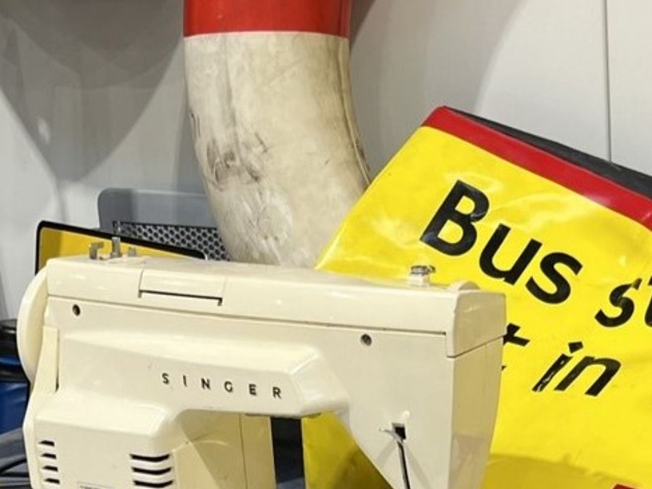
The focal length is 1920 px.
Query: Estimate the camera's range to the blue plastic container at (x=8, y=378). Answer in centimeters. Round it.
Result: It's 189 cm away.
